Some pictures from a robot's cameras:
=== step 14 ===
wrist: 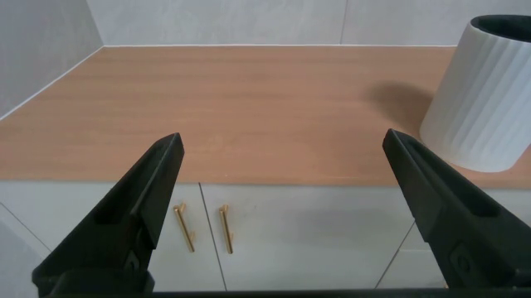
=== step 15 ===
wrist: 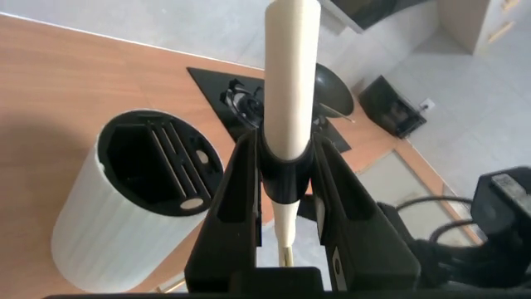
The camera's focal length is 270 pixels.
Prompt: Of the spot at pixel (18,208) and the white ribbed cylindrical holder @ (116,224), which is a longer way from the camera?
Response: The spot at pixel (18,208).

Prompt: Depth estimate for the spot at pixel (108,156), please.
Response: Around 240 mm.

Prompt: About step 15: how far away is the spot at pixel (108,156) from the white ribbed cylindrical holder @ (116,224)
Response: Around 63 mm.

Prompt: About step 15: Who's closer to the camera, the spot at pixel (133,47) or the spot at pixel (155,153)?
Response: The spot at pixel (155,153).

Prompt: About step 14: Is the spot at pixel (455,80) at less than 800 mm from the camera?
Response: Yes.

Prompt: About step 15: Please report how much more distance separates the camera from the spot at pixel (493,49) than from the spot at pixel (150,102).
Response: Around 805 mm.

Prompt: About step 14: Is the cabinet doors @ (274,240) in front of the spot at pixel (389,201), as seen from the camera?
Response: No.

